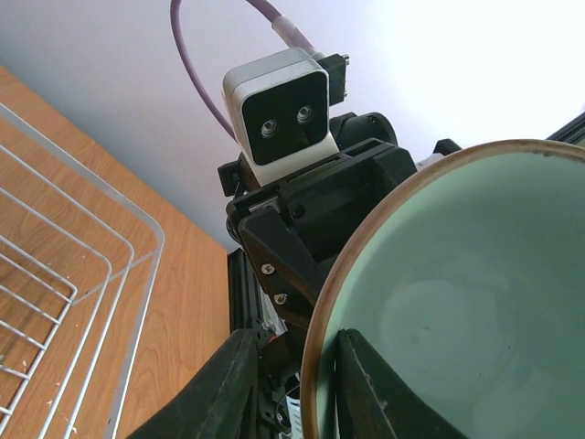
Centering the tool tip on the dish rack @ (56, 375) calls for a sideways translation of 21 cm left.
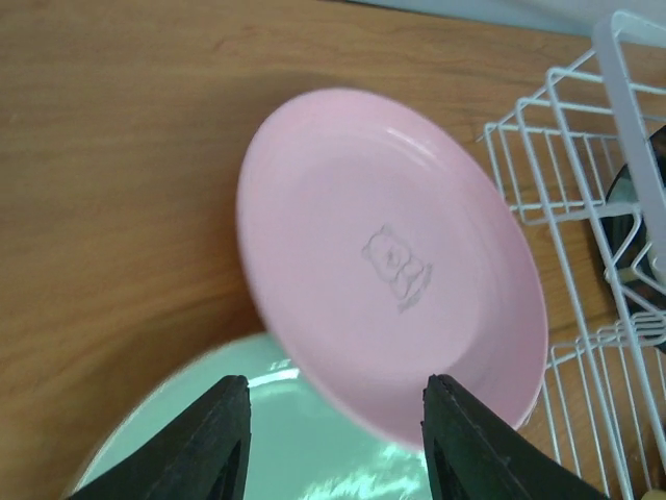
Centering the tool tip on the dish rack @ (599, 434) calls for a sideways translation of 21 cm right.
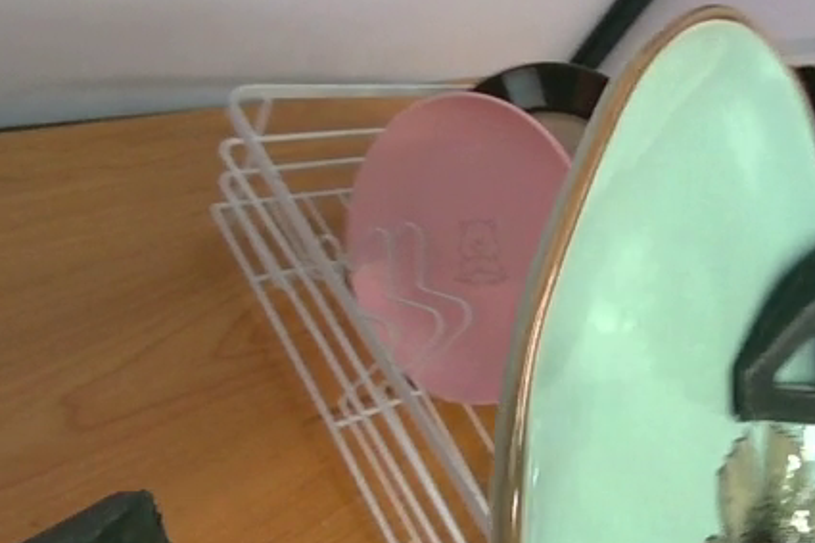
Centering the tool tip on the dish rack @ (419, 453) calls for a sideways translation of 6 cm left.
